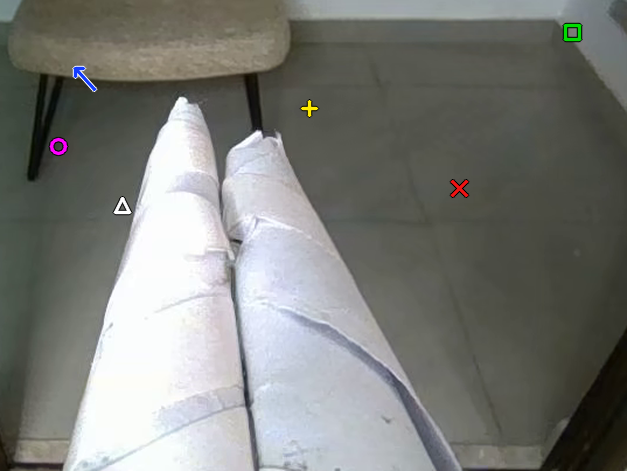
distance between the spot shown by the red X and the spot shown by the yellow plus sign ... 0.44 meters
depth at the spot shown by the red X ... 1.88 meters
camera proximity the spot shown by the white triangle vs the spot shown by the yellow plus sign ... The spot shown by the white triangle
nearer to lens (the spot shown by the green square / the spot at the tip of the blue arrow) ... The spot at the tip of the blue arrow
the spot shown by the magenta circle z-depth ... 1.83 meters
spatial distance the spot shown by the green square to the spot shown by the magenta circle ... 1.46 meters
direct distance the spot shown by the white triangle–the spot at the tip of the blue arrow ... 0.34 meters
